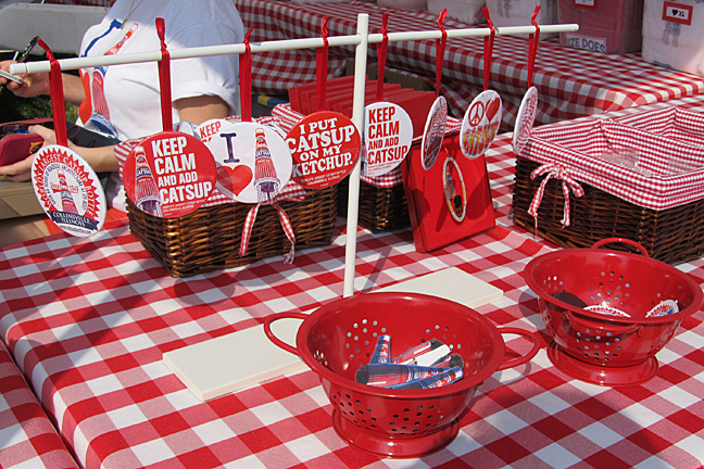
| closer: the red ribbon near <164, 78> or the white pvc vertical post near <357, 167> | the red ribbon |
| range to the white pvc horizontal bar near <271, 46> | 152.0 cm |
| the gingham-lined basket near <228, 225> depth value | 186.2 cm |
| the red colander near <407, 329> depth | 154.2 cm |
